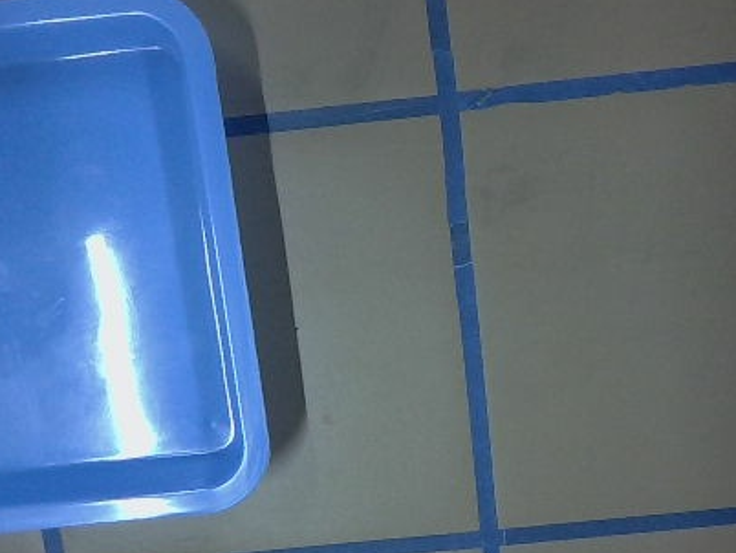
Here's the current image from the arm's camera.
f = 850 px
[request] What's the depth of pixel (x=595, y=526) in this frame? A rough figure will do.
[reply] 0.46m
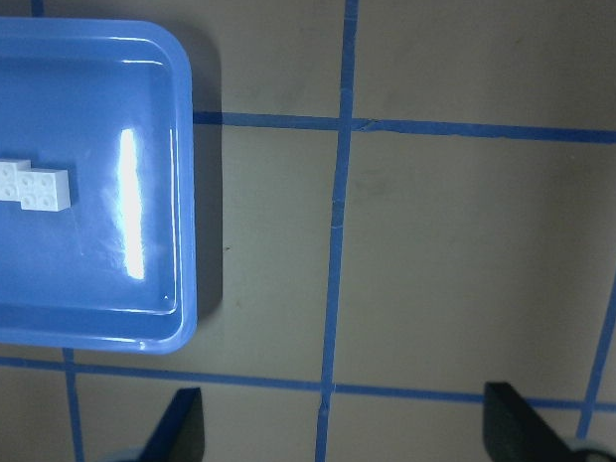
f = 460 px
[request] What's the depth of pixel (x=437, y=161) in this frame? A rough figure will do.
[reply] 0.37m
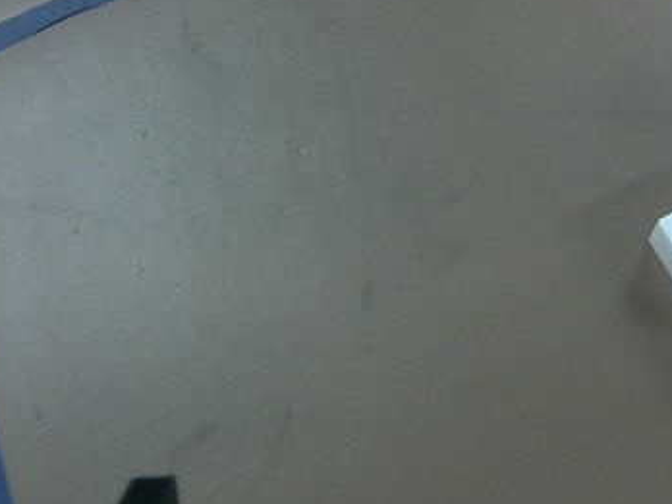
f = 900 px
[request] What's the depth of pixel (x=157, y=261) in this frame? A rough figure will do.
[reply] 0.27m
